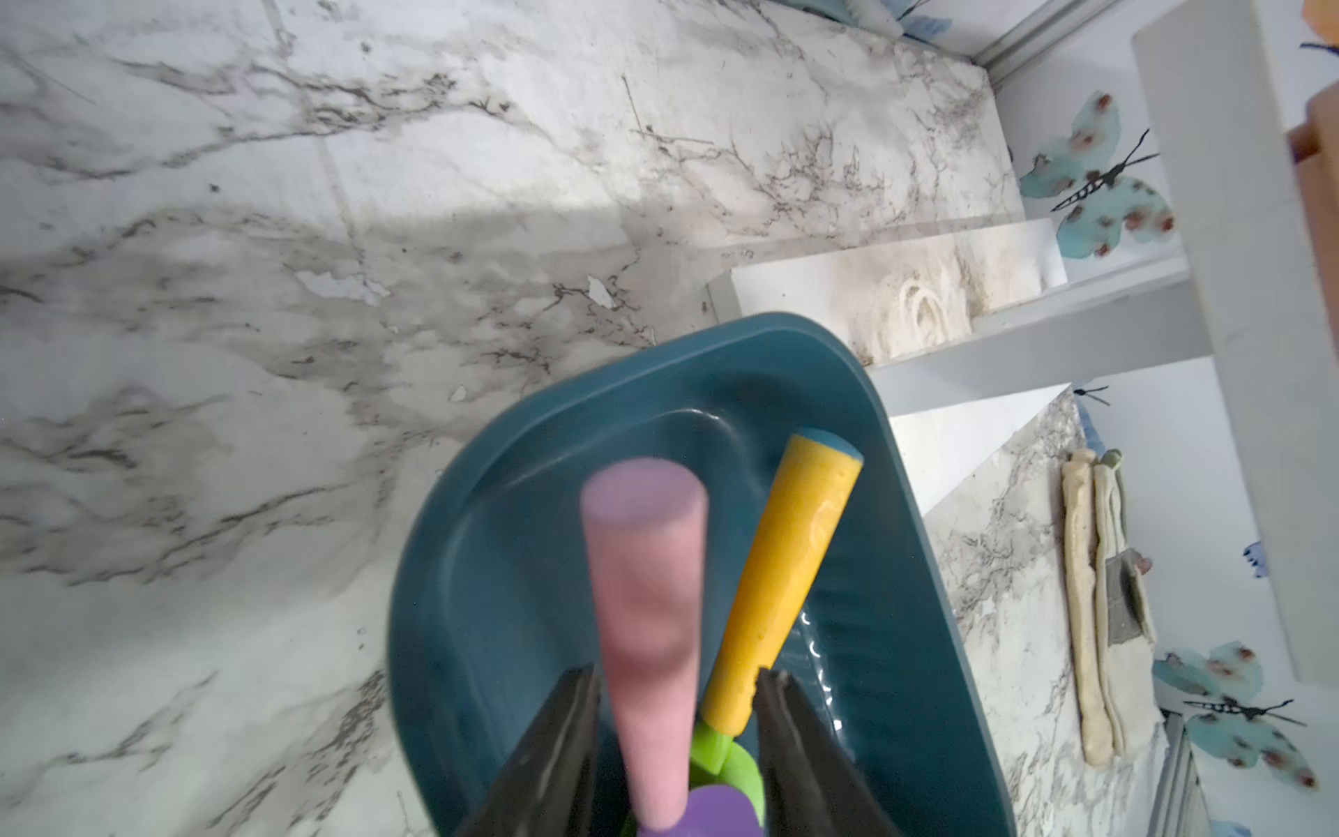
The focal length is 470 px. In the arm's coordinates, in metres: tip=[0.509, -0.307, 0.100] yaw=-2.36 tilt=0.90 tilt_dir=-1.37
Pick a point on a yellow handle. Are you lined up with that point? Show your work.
Yellow handle: pixel (820, 463)
Going straight down, the gripper lands at: (546, 639)
Error right in the picture ≈ 0.052 m
Error up in the picture ≈ 0.050 m
Picture right, in the arm's axes = (cos(yaw), sin(yaw)) = (cos(-2.36), sin(-2.36)) = (-0.710, -0.704)
Picture up, in the arm's axes = (-sin(yaw), cos(yaw)) = (0.704, -0.710)
Move = error right × picture right + error up × picture up = 0.052 × (-0.710, -0.704) + 0.050 × (0.704, -0.710) = (-0.002, -0.072) m
Target = tip + move = (0.509, -0.307) + (-0.002, -0.072) = (0.507, -0.379) m
Distance to move = √((-0.002)² + (-0.072)²) = 0.072 m
Lined up (within 0.02 m)? 0.072 ≥ 0.02, so no
